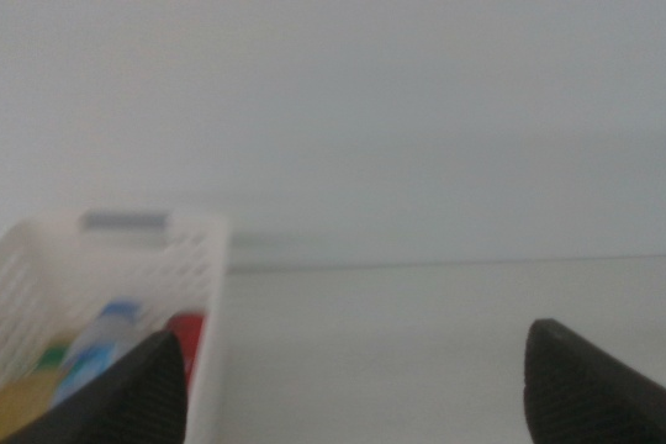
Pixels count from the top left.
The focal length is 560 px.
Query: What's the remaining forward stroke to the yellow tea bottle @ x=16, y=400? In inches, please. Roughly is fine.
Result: 11 in in the pointing direction.
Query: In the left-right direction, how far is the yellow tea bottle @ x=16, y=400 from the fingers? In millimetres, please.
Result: About 261 mm left.
